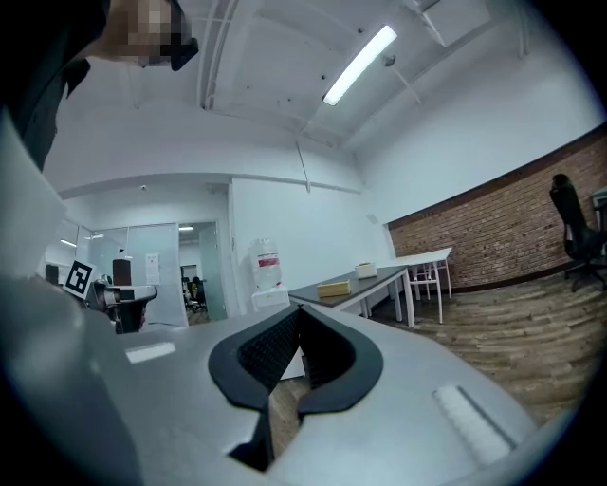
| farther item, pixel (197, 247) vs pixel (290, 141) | pixel (197, 247) |
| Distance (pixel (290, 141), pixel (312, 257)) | 1.8 m |
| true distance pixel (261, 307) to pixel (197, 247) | 6.0 m |
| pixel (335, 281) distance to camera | 1.5 m |
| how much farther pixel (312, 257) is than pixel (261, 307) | 0.7 m |
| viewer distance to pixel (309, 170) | 2.0 m |
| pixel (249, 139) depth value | 1.7 m |
